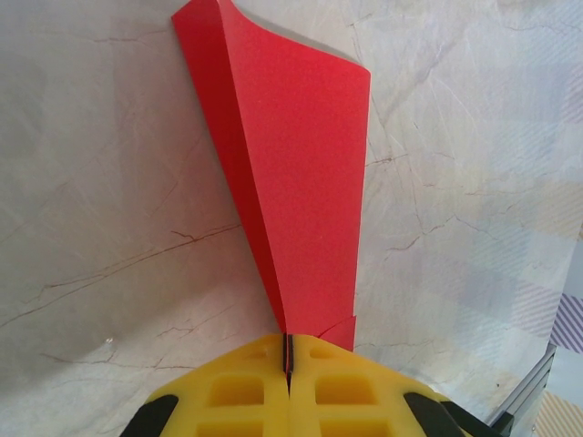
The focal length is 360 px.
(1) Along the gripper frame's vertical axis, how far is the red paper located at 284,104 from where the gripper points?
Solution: up 5.6 centimetres
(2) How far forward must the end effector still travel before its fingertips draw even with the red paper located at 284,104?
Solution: about 4.9 centimetres
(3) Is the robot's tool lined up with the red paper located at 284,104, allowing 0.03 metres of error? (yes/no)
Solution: no
